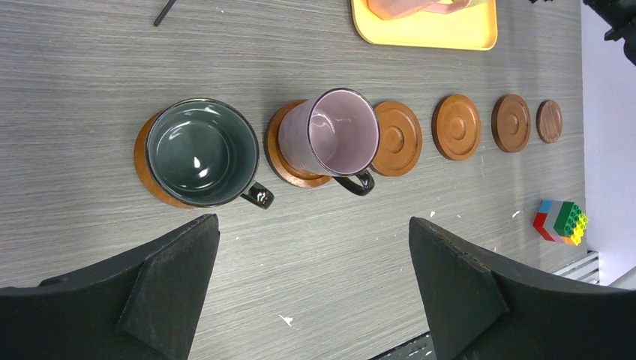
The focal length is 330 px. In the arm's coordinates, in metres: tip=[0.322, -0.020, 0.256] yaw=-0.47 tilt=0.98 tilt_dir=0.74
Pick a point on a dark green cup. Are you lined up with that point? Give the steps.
Dark green cup: at (202, 142)
Spot straight below the gripper: (214, 202)
Gap right in the image ≈ -0.017 m
Gap up in the image ≈ 0.063 m
Image right, in the arm's axes = (cos(yaw), sin(yaw)) = (cos(-0.47), sin(-0.47)) = (0.892, -0.453)
Image up, in the arm's axes = (-sin(yaw), cos(yaw)) = (0.453, 0.892)
Move = gap right · image right + gap up · image up = -0.017 · (0.892, -0.453) + 0.063 · (0.453, 0.892) = (0.013, 0.064) m
Target = tip + move = (0.322, -0.020) + (0.013, 0.064) = (0.335, 0.044) m
Distance to move = √(0.013² + 0.064²) = 0.065 m
Lined up (within 0.02 m)? 0.065 ≥ 0.02, so no
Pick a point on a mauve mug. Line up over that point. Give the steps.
Mauve mug: at (330, 127)
Spot straight below the gripper: (214, 202)
Gap right in the image ≈ 0.135 m
Gap up in the image ≈ 0.091 m
Image right, in the arm's axes = (cos(yaw), sin(yaw)) = (cos(-0.47), sin(-0.47)) = (0.892, -0.453)
Image up, in the arm's axes = (-sin(yaw), cos(yaw)) = (0.453, 0.892)
Move = gap right · image right + gap up · image up = 0.135 · (0.892, -0.453) + 0.091 · (0.453, 0.892) = (0.162, 0.020) m
Target = tip + move = (0.322, -0.020) + (0.162, 0.020) = (0.484, 0.000) m
Distance to move = √(0.162² + 0.020²) = 0.163 m
Lined up before moving (within 0.02 m)? 0.163 ≥ 0.02, so no
